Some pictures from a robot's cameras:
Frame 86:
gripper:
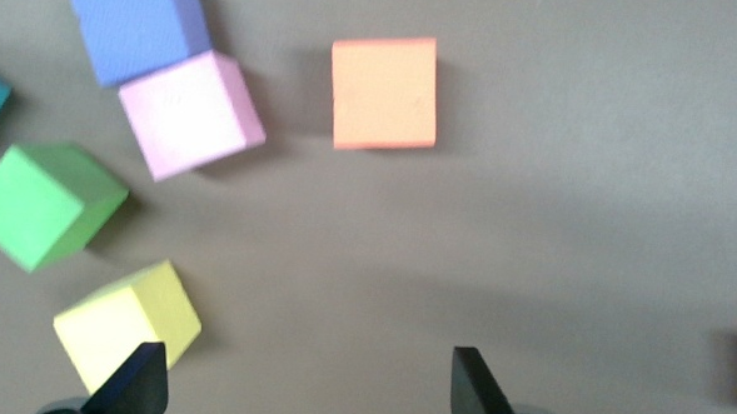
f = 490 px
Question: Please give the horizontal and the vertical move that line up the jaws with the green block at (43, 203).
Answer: left 7.1 inches; up 1.6 inches

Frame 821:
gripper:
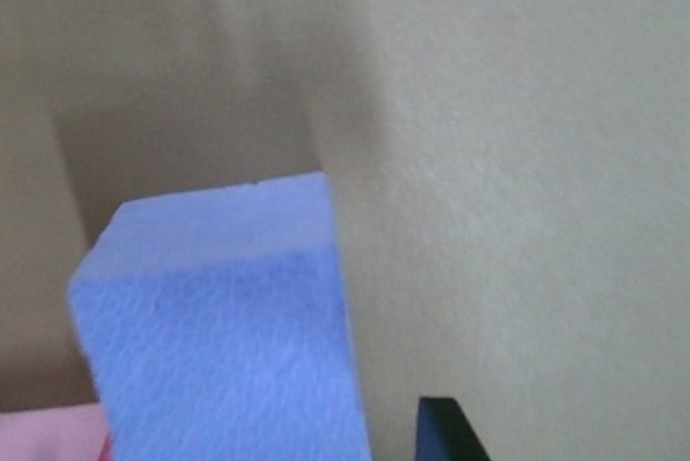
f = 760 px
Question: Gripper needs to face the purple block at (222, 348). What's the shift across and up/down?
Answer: right 0.3 inches; up 1.0 inches

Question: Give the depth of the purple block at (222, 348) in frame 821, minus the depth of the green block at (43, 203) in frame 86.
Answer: -6.4 inches

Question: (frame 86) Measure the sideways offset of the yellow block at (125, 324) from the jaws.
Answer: left 5.2 inches

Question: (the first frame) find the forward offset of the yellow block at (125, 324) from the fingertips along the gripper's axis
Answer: 5.9 inches

